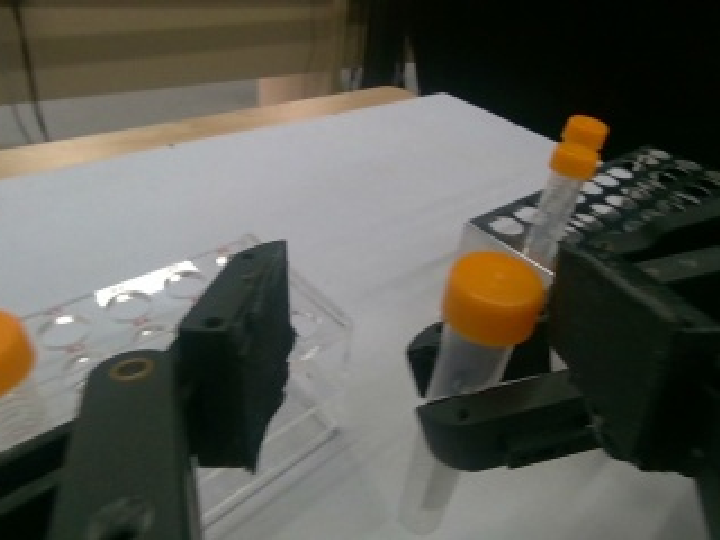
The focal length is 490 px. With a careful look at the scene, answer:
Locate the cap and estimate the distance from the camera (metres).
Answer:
(491,298), 0.110 metres

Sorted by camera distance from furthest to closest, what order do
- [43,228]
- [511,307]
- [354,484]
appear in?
[43,228], [354,484], [511,307]

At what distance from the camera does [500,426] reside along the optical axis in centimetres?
11.4

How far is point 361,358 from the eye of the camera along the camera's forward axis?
282mm

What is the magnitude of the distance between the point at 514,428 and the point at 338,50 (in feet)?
6.262

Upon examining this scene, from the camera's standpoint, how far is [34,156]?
467mm

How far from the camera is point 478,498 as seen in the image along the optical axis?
8.72 inches

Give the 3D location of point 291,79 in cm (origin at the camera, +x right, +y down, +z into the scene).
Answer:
(-26.8, -74.6, 192.2)

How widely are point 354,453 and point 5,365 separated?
15.9 centimetres

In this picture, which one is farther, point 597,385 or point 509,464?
point 509,464

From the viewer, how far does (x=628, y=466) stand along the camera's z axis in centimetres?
24.2

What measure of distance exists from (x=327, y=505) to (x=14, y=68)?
5.083ft

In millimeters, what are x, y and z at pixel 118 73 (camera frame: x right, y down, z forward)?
(-716, -583, 1455)

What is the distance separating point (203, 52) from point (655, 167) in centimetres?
152.6

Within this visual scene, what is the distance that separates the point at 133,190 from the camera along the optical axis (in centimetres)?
40.0

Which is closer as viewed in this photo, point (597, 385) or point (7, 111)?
point (597, 385)

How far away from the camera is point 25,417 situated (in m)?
0.125

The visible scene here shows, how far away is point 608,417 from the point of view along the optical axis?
0.082 metres
